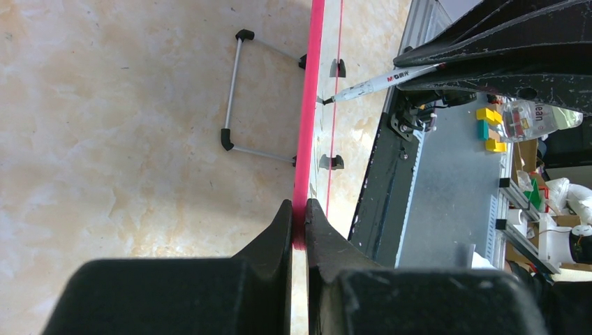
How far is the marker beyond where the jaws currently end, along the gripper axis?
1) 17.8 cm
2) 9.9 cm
2)
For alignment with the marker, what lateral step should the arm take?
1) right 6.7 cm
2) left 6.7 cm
1)
